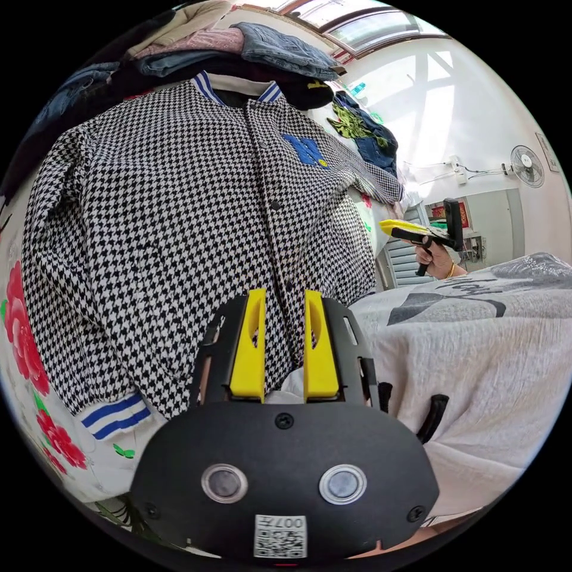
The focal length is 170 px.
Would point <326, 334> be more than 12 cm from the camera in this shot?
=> No.
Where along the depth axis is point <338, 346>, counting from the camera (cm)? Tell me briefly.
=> Roughly 8.0 cm.
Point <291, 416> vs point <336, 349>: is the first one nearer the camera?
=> Yes.
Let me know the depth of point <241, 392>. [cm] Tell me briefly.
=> 6.1 cm.
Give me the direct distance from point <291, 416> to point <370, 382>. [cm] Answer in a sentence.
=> The distance is about 4.0 cm.
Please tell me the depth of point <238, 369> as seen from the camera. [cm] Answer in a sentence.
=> That's 6.8 cm.
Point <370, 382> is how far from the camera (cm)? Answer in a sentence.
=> Its depth is about 6.4 cm.
